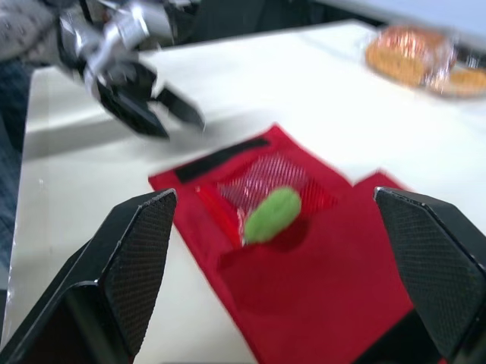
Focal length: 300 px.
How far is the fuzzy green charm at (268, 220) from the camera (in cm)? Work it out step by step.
Physical span ≈ 5.5 cm
Endpoints: (247, 242), (297, 191)
Span in the image = √((297 - 247)² + (242 - 191)²) = 71 px
Depth = focal length · physical span / span in the image = 300 · 5.5 / 71 = 23.2 cm
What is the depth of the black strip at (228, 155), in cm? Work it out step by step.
Physical span ≈ 11.6 cm
Endpoints: (177, 177), (266, 140)
Span in the image = √((266 - 177)² + (177 - 140)²) = 96 px
Depth = focal length · physical span / span in the image = 300 · 11.6 / 96 = 36.2 cm
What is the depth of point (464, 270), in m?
0.061
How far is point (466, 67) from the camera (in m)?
0.450
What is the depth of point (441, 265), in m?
0.068
